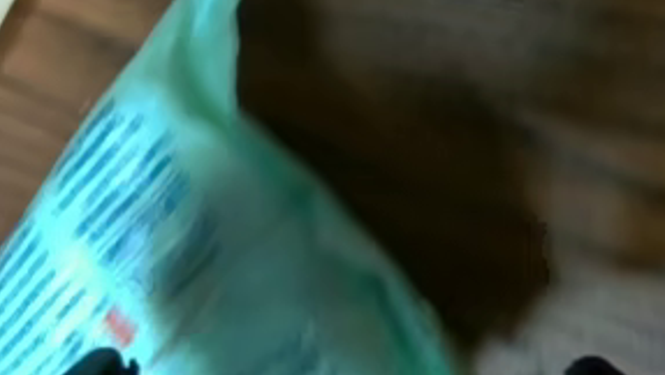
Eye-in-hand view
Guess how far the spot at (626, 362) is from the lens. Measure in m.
The camera is 0.113 m from the spot at (626, 362).
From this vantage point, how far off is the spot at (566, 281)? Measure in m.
The depth is 0.111 m.
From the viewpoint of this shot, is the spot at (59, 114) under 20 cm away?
Yep.
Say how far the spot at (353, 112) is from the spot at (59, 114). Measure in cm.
It's about 5.4 cm.
